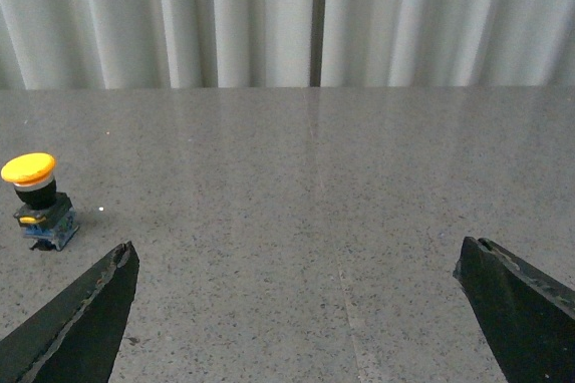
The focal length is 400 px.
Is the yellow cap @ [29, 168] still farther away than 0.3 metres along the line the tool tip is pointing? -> No.
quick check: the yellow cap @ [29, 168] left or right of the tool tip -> Left.
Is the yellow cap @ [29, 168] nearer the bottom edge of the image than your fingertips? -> No.
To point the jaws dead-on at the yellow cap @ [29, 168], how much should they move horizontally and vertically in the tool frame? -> 0.183 metres left, 0.089 metres down.
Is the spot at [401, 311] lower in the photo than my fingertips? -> Yes.
